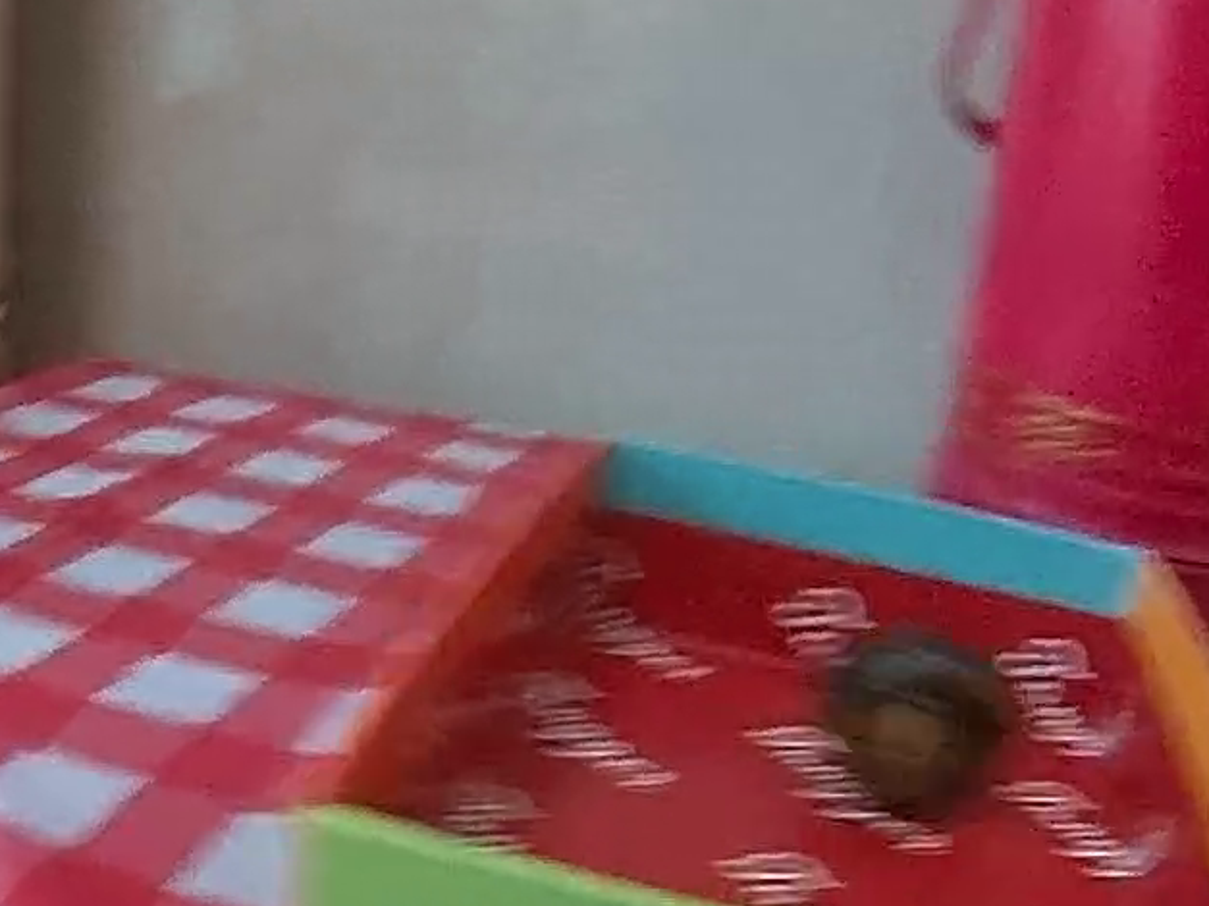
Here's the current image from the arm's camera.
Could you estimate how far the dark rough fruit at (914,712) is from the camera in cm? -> Looking through the camera, the dark rough fruit at (914,712) is about 33.4 cm away.
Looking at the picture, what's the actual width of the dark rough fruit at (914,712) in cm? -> The estimated width of the dark rough fruit at (914,712) is 4.4 cm.
